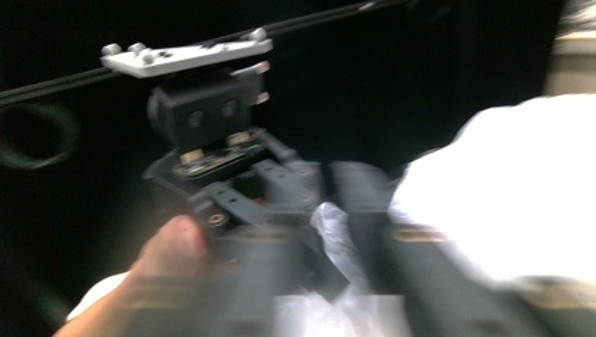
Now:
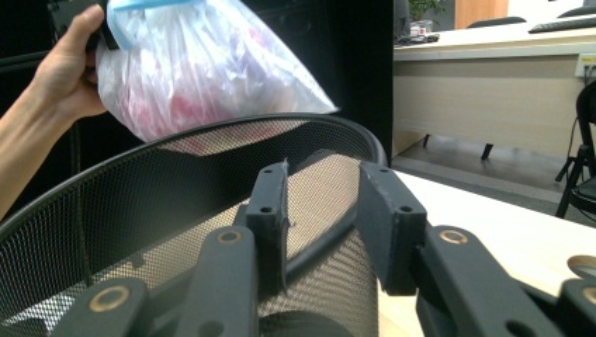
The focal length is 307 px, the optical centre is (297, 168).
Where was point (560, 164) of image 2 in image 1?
out of view
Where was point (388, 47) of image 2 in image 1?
[552, 38]
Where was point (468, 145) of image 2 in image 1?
out of view
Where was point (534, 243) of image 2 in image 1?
out of view
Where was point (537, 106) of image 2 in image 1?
out of view
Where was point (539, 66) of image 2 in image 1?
out of view
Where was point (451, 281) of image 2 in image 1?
on the gripper
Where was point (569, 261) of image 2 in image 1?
out of view
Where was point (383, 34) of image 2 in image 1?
[547, 22]
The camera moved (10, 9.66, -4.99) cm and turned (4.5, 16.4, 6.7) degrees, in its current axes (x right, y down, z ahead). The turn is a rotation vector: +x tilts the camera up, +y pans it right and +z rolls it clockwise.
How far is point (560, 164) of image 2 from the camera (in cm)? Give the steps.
Match in image 1: out of view, so can't triangulate
Depth by eye ≈ 164.0 cm
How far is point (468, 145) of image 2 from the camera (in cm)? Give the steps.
Match in image 1: out of view, so can't triangulate
Depth by eye ≈ 207.0 cm
